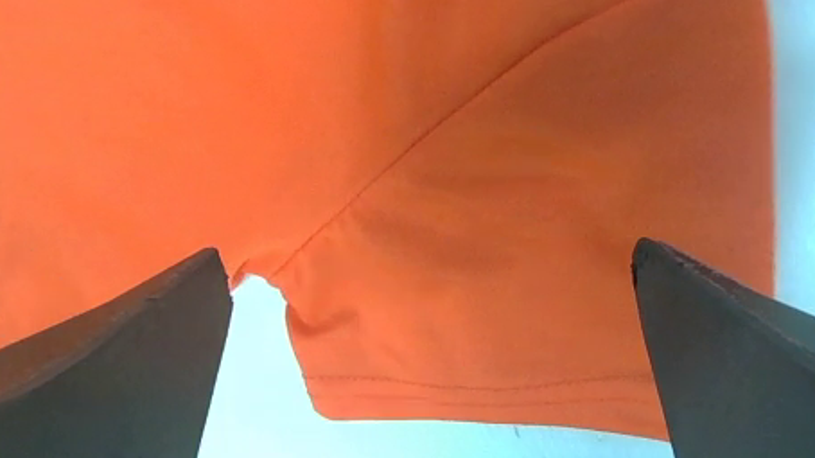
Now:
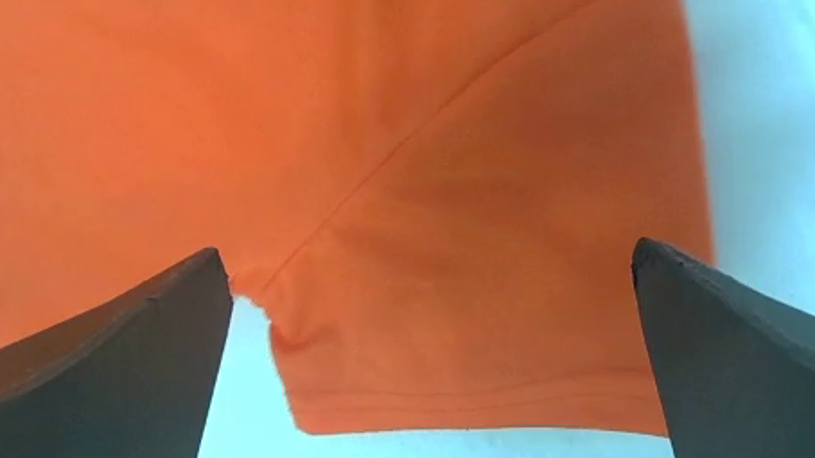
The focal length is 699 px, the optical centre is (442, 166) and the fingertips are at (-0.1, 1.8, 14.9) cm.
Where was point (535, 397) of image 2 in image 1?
[567, 396]
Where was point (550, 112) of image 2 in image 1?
[601, 105]
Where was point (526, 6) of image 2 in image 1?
out of view
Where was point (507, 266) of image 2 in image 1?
[543, 266]
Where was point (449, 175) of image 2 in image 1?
[481, 164]
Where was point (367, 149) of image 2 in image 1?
[392, 133]
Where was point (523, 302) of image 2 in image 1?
[559, 304]
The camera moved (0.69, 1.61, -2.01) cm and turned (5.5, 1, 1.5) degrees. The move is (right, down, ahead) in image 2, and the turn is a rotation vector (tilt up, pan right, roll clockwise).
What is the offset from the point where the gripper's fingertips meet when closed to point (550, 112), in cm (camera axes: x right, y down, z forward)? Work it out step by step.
Same point in image 1: (601, 105)
Lens distortion: small
Corrected for the turn = (601, 105) rotated by (-5.5, -1, -1.5) degrees = (587, 168)
Shift in y = 168 - 112 = 56 px
Pixels from centre = 168 - 166 = 2 px
Depth = (focal length × move down - pixels from centre × move ahead) / shift = (699 × 1.61 - 2 × (-2.01)) / 56 = (1125.39 - (-4.02)) / 56 = 1129.41 / 56 = 20.2 cm
Right of the camera = (x - centre x) × depth / focal length = (550 - 442) × 20.2 / 699 = 3.1 cm
Down from the camera = (y - centre y) × depth / focal length = (112 - 166) × 20.2 / 699 = -1.6 cm
Offset = (right, down, depth) - fingertips = (3.1, -1.6, 20.2) - (-0.1, 1.8, 14.9) = (3.2, -3.4, 5.3) cm
Would closing now pinch that exact spot? no
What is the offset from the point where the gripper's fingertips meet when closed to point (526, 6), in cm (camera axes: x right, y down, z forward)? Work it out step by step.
Same point in image 1: out of view, so can't triangulate
Depth by eye ≈ 20.7 cm
Right of the camera = (x - centre x) × depth / focal length = (526 - 442) × 20.7 / 699 = 2.5 cm
Down from the camera = (y - centre y) × depth / focal length = (6 - 166) × 20.7 / 699 = -4.7 cm
Offset = (right, down, depth) - fingertips = (2.5, -4.7, 20.7) - (-0.1, 1.8, 14.9) = (2.6, -6.5, 5.8) cm
Would closing now pinch that exact spot? no
